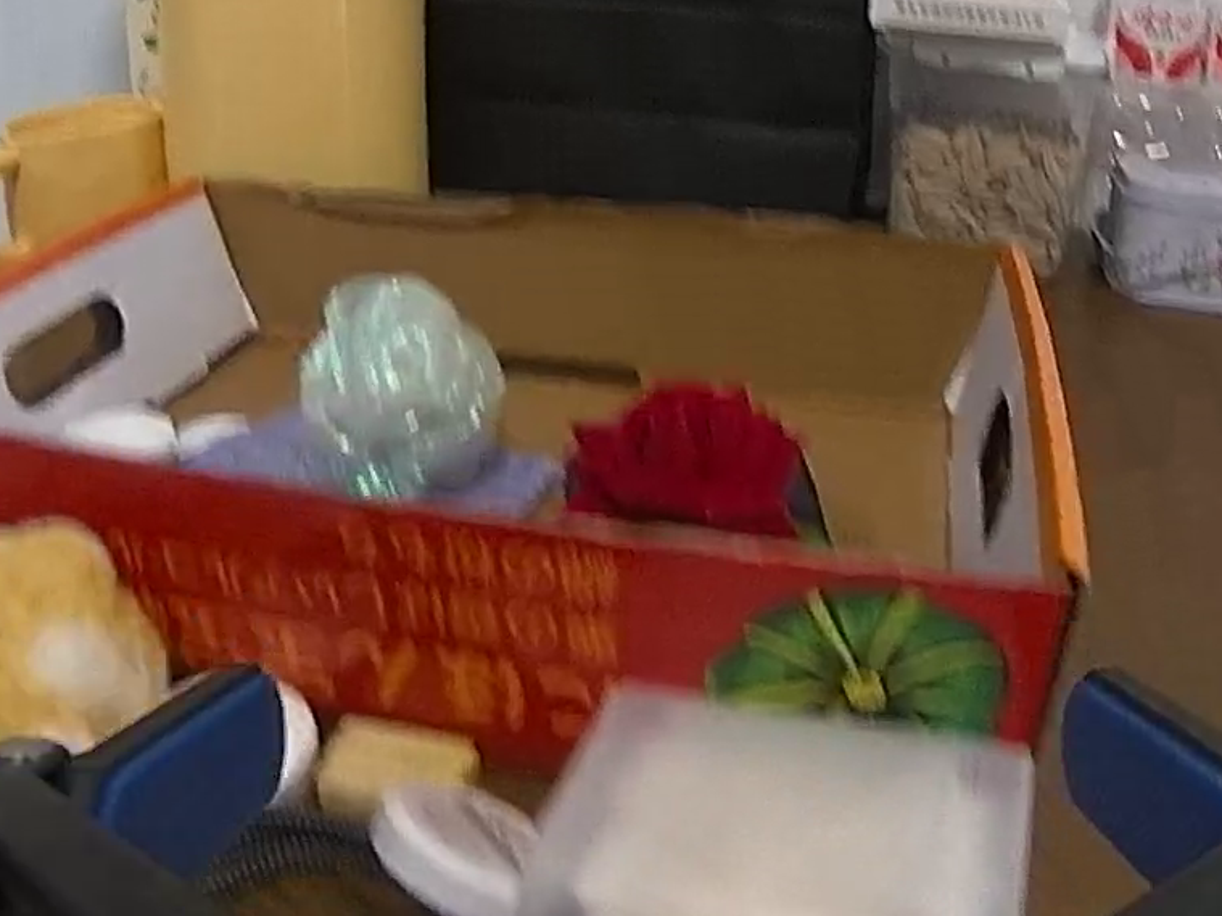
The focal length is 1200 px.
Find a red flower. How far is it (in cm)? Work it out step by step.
Position in the image: (685, 458)
Opposite edges: (574, 441), (798, 468)
Size in pixels = √((798 − 574)² + (468 − 441)²) = 226 px
Real size ≈ 5.4 cm
Depth = focal length × real size ÷ size in pixels = 1200 × 5.4 ÷ 226 = 28.7 cm
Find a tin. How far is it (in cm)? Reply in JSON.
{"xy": [1200, 240], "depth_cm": 57.1}
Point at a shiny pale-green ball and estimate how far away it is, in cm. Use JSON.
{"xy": [403, 385], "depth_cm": 33.7}
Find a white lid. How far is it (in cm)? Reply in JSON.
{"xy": [443, 836], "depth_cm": 20.7}
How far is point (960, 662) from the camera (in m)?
0.221
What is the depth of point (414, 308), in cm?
35.4
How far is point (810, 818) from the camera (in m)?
0.198
